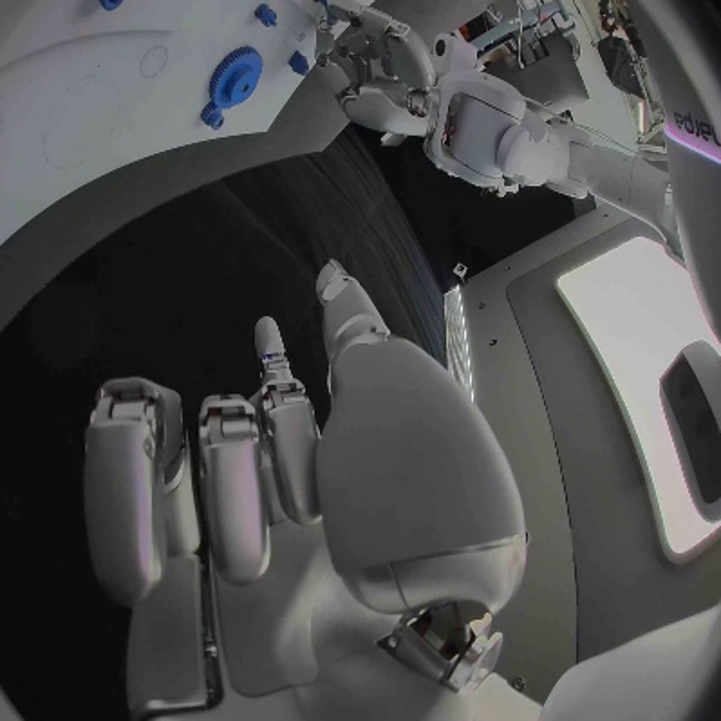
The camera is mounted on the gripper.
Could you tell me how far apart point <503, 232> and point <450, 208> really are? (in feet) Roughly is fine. My estimate is 2ft.
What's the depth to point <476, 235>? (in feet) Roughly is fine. Estimated at 8ft.
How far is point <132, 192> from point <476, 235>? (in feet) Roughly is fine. About 10ft apart.
